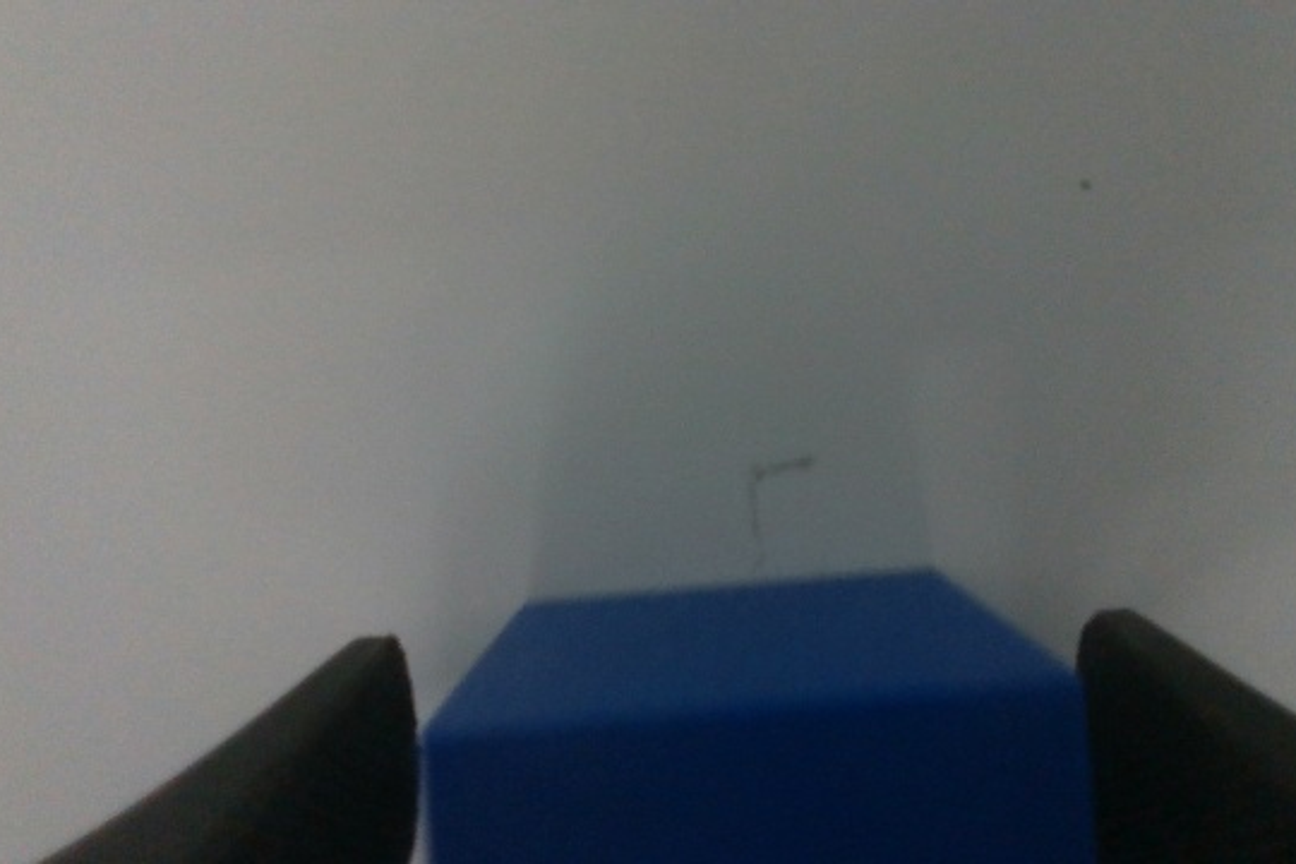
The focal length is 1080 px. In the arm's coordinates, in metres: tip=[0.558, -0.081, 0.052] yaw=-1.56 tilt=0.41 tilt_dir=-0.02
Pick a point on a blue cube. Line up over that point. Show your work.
Blue cube: pixel (754, 718)
Spot straight below the gripper: (763, 698)
Gap right in the image ~ -0.001 m
Gap up in the image ~ 0.001 m
Image right, in the arm's axes = (cos(yaw), sin(yaw)) = (cos(-1.56), sin(-1.56)) = (0.011, -1.000)
Image up, in the arm's axes = (-sin(yaw), cos(yaw)) = (1.000, 0.011)
Move = gap right * image right + gap up * image up = -0.001 * (0.011, -1.000) + 0.001 * (1.000, 0.011) = (0.001, 0.001) m
New position = tip + move = (0.558, -0.081) + (0.001, 0.001) = (0.559, -0.080) m
Length of the move = sqrt(0.001**2 + 0.001**2) = 0.001 m
Lined up before the move (within 0.02 m)? 0.001 < 0.02, so yes
